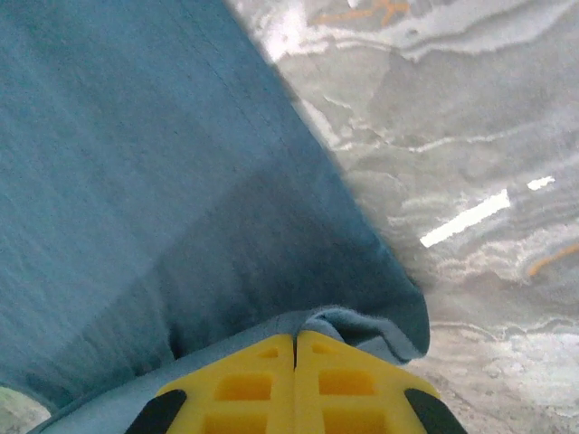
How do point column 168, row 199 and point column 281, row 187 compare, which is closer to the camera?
point column 281, row 187

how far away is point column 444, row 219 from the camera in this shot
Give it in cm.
about 12.5 centimetres

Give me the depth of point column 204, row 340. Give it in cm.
about 22.4 centimetres

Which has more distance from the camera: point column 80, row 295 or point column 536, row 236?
point column 80, row 295

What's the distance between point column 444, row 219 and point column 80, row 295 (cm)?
about 25.9 centimetres

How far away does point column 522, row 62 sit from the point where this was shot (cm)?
about 9.3 centimetres

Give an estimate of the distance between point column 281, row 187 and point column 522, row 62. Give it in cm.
about 8.7 centimetres

